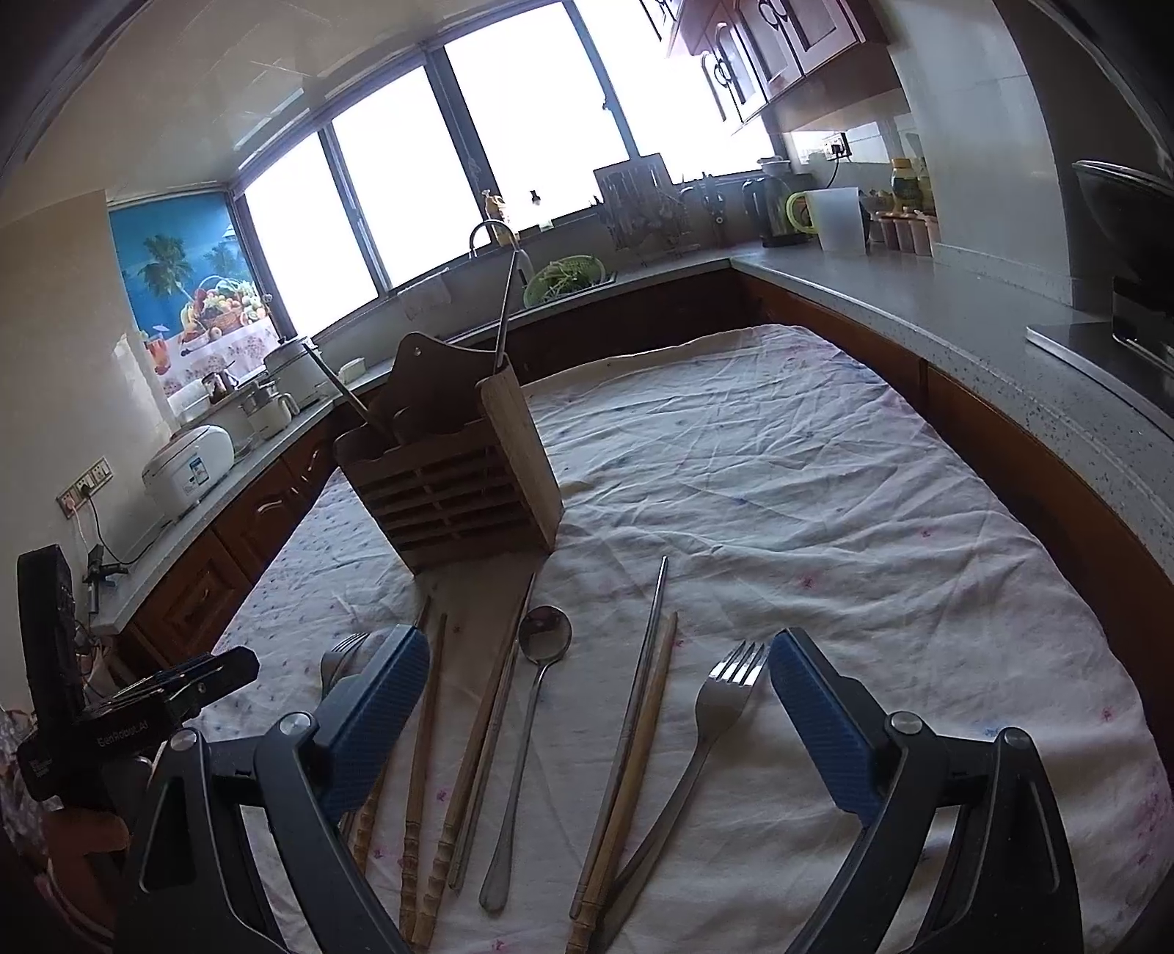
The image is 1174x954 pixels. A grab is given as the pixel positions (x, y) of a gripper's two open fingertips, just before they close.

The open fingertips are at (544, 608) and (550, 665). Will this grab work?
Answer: Yes

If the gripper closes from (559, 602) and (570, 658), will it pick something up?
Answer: No

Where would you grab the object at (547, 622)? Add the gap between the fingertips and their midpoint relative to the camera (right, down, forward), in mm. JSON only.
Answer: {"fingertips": [[508, 658], [583, 611]], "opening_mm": 55, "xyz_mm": [-31, 81, 268]}

